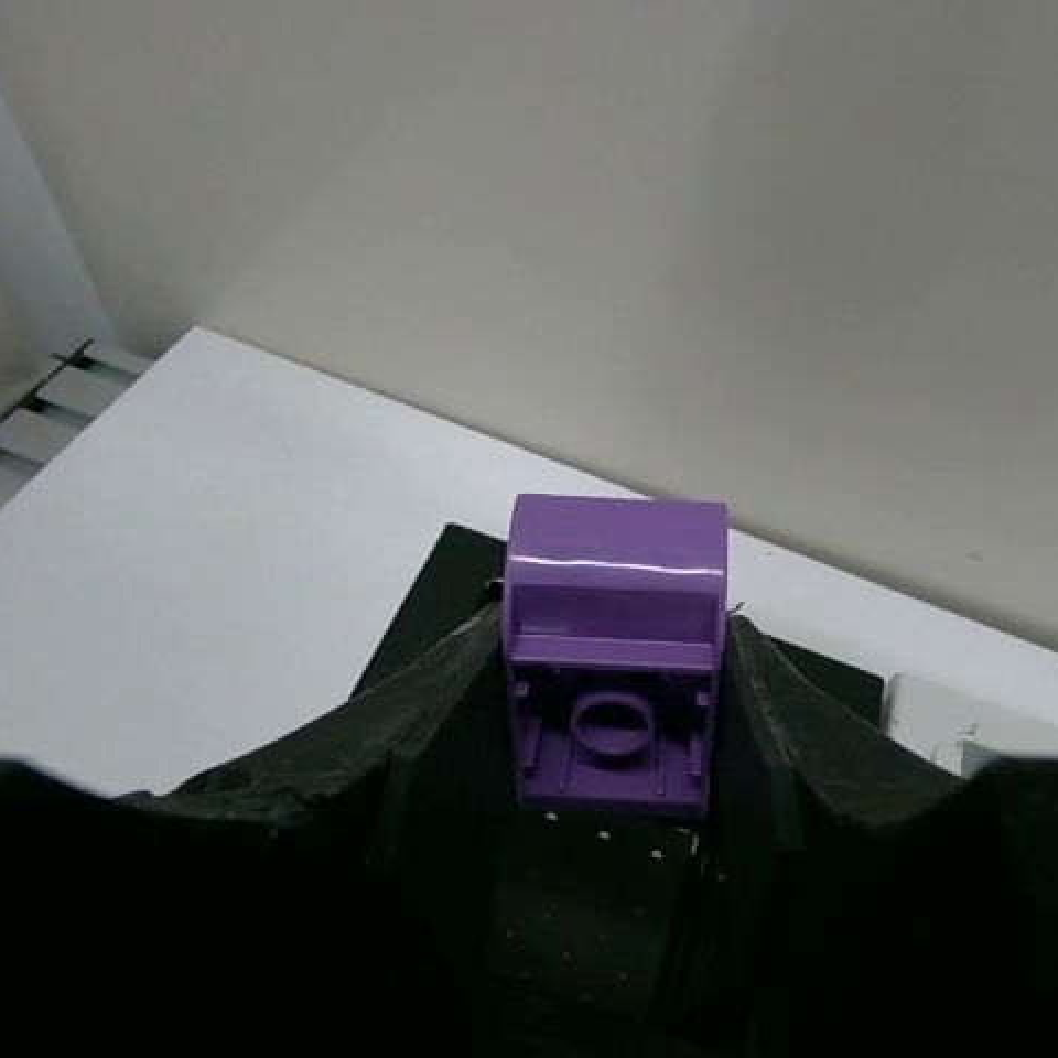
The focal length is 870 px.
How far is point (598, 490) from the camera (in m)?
0.38
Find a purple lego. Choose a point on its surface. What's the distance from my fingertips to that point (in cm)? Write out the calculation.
Where the fingertips would meet: at (612, 633), depth ≈ 14.9 cm
Purple lego: at (616, 583), depth ≈ 12.3 cm
Forward = object depth - fingertip depth = 12.3 - 14.9 = -2.6 cm
Right of the fingertips ≈ 0.2 cm
Down from the fingertips ≈ -1.0 cm
Straight-line distance = √(forward² + right² + down²) = √((-2.6)² + 0.2² + (-1.0)²) = 2.8 cm
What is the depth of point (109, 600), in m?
0.31
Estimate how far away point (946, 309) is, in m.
0.28
